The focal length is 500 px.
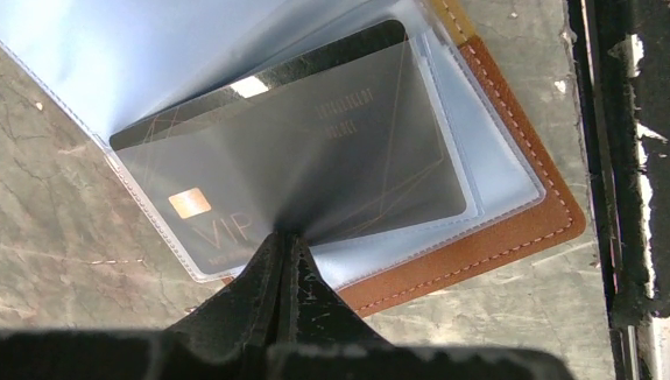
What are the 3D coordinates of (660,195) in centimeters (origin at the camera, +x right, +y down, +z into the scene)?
(8.5, 0.1, 13.6)

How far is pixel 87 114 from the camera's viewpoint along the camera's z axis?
133mm

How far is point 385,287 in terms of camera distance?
155 mm

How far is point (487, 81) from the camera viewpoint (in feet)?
0.41

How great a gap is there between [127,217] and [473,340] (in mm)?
120

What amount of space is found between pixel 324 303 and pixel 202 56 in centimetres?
6.9

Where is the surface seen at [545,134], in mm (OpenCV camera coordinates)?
(55, -14, 133)

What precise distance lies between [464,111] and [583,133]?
0.03 metres

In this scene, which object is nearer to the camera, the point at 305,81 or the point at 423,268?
the point at 305,81

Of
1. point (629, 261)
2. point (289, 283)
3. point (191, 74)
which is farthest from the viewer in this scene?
point (629, 261)

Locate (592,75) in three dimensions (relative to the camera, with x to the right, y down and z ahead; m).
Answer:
(0.063, -0.028, 0.126)

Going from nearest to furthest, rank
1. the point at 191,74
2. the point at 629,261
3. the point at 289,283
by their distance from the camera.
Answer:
the point at 289,283
the point at 191,74
the point at 629,261

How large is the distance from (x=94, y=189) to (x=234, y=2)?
0.08 m

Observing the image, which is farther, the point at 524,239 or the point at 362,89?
the point at 524,239

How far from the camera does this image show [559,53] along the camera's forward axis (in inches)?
4.89

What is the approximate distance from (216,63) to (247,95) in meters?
0.01

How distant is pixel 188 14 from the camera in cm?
11.9

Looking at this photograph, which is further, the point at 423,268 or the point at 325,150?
the point at 423,268

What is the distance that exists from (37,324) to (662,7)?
8.79 inches

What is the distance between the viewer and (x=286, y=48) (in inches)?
4.74

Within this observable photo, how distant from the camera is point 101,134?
0.446 feet

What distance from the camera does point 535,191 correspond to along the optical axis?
137 mm

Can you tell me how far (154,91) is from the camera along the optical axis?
0.420 ft
